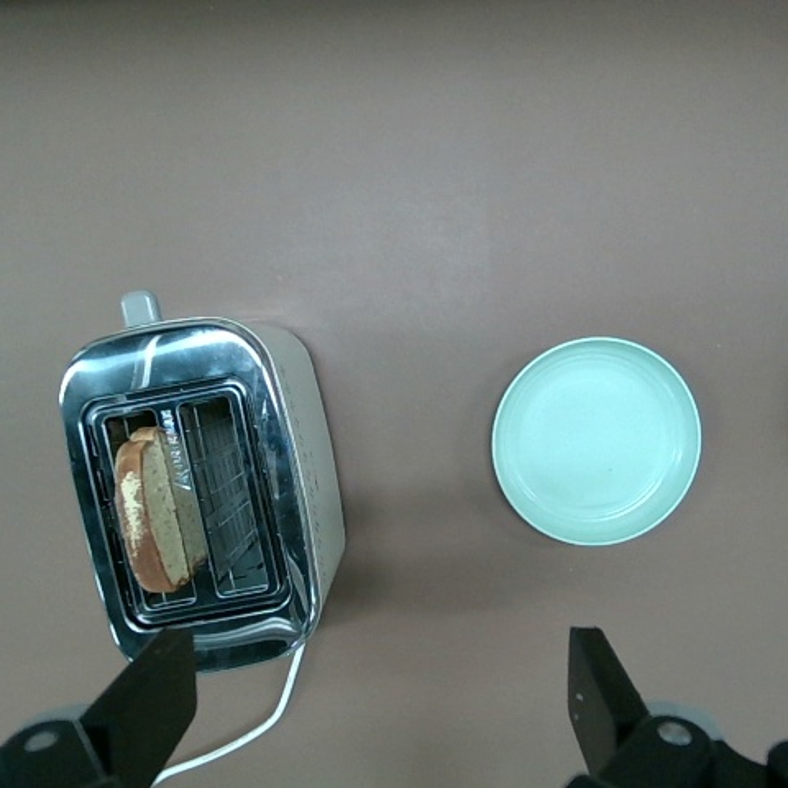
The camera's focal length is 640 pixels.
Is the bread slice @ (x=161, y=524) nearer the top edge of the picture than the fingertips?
yes
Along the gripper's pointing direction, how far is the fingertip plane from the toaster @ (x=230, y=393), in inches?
10.6
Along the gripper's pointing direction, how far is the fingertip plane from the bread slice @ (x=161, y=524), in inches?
9.3
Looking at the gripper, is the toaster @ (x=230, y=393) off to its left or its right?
left
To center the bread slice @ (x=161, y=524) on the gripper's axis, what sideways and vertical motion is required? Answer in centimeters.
15.7 to the left; 3.7 down
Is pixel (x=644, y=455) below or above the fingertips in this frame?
above
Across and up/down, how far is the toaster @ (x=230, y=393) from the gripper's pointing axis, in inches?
4.8 to the left; 1.7 up
